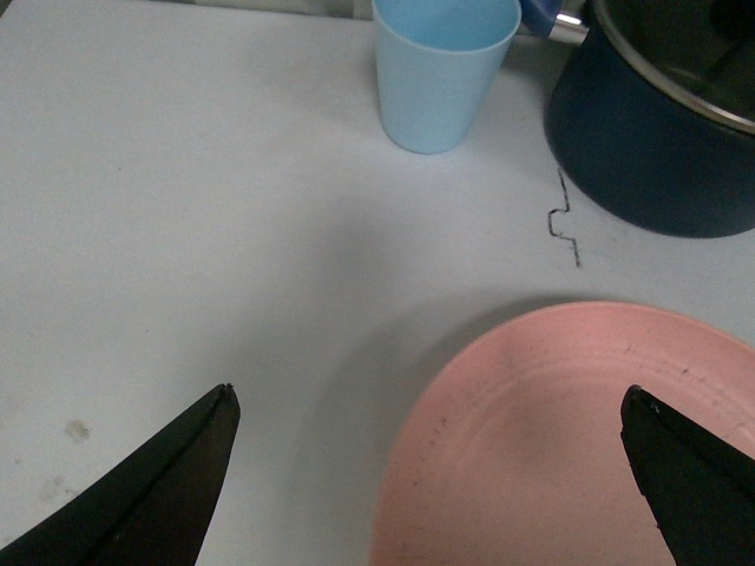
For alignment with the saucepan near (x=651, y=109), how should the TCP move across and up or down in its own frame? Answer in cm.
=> Right 12.6 cm / up 3.2 cm
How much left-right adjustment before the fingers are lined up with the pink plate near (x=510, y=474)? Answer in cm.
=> Right 5.3 cm
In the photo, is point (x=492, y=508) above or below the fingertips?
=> Below
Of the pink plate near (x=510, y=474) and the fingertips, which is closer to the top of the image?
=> The fingertips
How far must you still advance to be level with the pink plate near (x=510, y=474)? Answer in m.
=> 0.068 m
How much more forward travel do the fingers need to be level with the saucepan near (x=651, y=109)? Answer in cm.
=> 16.5 cm
